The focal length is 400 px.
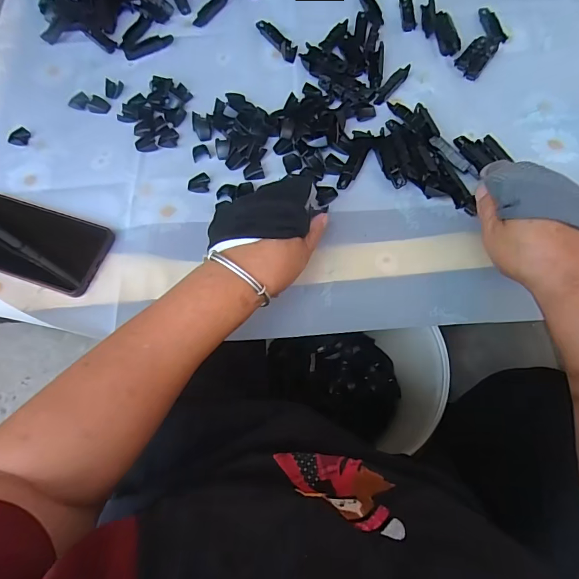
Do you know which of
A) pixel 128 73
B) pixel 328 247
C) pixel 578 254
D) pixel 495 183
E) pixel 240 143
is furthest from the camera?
pixel 128 73

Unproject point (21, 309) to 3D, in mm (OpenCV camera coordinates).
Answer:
(-256, 19, 382)

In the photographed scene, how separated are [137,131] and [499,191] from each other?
384 mm

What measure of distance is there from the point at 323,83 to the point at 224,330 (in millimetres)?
337

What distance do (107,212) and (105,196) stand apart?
0.077 feet

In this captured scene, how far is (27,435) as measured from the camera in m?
0.238

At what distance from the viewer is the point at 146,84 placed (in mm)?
488

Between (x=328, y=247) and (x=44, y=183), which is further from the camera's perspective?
(x=44, y=183)

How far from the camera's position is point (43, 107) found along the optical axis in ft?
1.590

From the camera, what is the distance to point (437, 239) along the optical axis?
387mm

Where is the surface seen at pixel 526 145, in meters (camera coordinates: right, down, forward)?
(0.252, -0.153, 0.425)

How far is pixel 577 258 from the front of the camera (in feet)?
0.930

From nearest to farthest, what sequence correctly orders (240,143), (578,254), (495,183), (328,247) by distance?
(578,254) → (495,183) → (328,247) → (240,143)

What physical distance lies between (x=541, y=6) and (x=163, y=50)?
483 mm

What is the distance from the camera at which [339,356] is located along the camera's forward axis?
73.9cm

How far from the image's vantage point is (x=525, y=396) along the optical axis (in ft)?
1.538

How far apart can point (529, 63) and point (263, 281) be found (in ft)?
1.427

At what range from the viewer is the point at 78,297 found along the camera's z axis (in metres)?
0.394

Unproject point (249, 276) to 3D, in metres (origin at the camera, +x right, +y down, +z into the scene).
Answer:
(-0.031, -0.010, 0.309)

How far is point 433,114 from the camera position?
44.6 cm

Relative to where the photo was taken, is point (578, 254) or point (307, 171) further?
point (307, 171)

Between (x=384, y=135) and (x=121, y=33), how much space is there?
0.378 m

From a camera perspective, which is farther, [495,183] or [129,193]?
[129,193]
